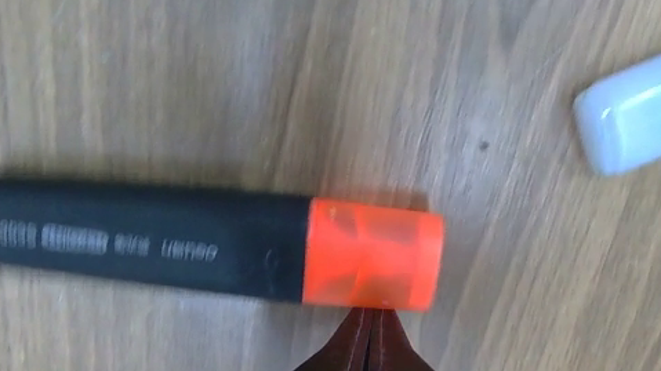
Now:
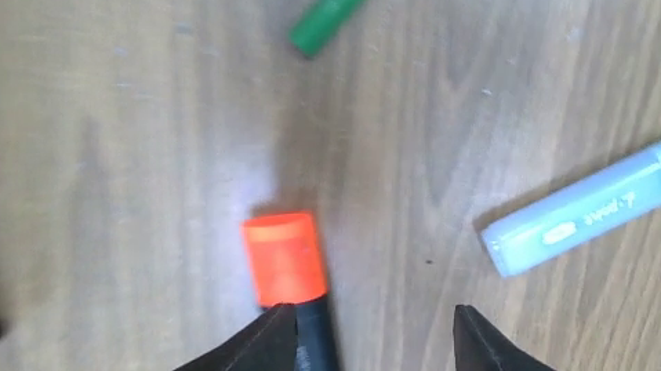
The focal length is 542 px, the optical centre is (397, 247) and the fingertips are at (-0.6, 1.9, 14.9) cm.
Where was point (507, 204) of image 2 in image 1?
[616, 60]
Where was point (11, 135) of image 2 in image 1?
out of view
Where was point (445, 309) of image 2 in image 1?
[500, 227]
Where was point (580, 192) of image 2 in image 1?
out of view
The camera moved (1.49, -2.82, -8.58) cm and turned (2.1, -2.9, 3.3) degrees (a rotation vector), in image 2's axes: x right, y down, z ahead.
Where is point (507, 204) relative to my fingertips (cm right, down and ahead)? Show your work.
Match in image 1: (616, 60)
Lens distortion: small
Corrected for the turn = (616, 60) rotated by (-2.1, 2.9, -3.3) degrees = (635, 65)
Parallax in y = 65 − 204 = -139 px
Pixels from centre = 65 − 247 = -182 px
Depth = (focal length × move down − pixels from centre × move ahead) ÷ parallax = (542 × (-2.82) − (-182) × (-8.58)) ÷ (-139) = (-1528.44 − 1561.56) ÷ (-139) = -3090 ÷ (-139) = 22.2 cm
Right of the camera = (x − centre x) × depth ÷ focal length = (507 − 397) × 22.2 ÷ 542 = 4.5 cm
Down from the camera = (y − centre y) × depth ÷ focal length = (204 − 247) × 22.2 ÷ 542 = -1.8 cm
From the fingertips = (right, down, depth) − fingertips = (4.5, -1.8, 22.2) − (-0.6, 1.9, 14.9) = (5.1, -3.7, 7.3) cm
Would closing now pinch that exact spot? no
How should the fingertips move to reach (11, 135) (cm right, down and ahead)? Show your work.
Match in image 1: out of view, so can't triangulate
Depth by eye ≈ 19.1 cm
Right of the camera ≈ -13.8 cm
Down from the camera ≈ -4.0 cm
From the fingertips = (right, down, depth) − fingertips = (-13.8, -4.0, 19.1) − (-0.6, 1.9, 14.9) = (-13.2, -5.9, 4.2) cm
Would closing now pinch that exact spot? no
